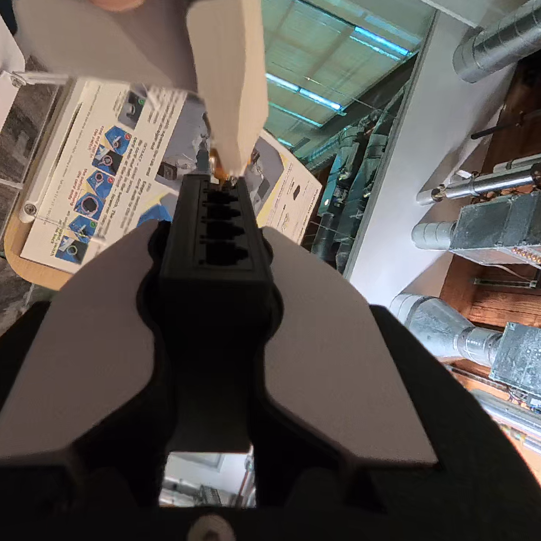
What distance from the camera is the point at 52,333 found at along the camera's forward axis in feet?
0.253

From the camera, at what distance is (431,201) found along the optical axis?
314.8 centimetres

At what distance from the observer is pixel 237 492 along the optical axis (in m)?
4.392

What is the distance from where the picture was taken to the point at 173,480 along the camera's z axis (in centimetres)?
468.2

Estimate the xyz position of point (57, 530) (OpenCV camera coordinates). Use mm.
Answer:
(-26, 32, 46)

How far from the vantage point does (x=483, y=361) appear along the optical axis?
2.464 m

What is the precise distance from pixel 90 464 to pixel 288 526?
1.23 inches

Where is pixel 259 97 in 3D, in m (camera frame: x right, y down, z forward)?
(-0.004, -0.046, 0.108)

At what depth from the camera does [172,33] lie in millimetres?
91

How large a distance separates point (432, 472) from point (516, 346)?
8.197 feet

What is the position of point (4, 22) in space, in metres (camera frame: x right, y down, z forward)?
(-0.340, -0.315, 0.459)

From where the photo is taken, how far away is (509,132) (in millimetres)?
3579

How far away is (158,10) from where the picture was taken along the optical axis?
8.8 cm

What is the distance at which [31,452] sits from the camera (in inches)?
2.25
